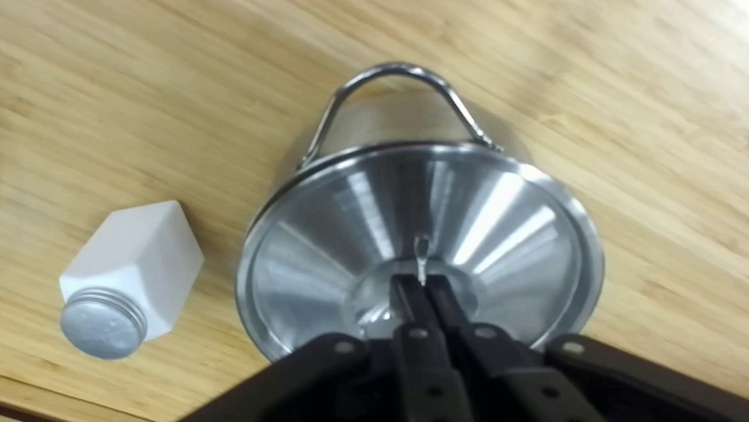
Which vertical edge of the picture, right or left, is nearest to the white shaker?
Answer: left
If the robot grabbed at the view's centre and missed the silver lid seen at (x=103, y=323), which way should the next attempt move, left or right?
Answer: left
